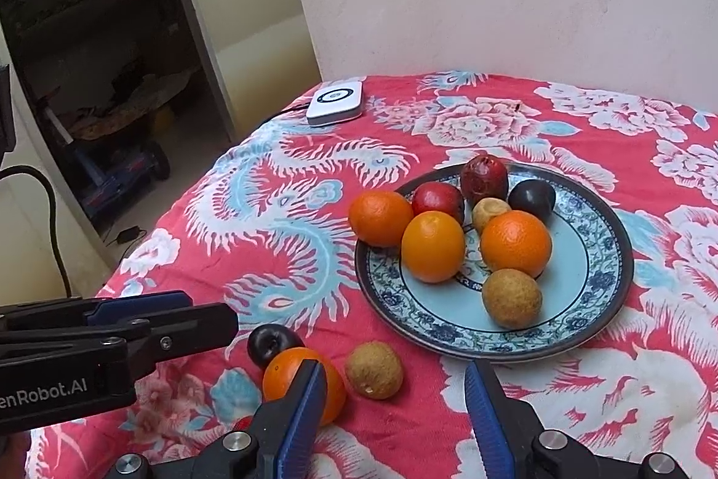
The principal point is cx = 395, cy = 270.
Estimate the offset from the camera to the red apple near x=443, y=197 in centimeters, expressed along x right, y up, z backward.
(2.4, 3.9, -19.7)

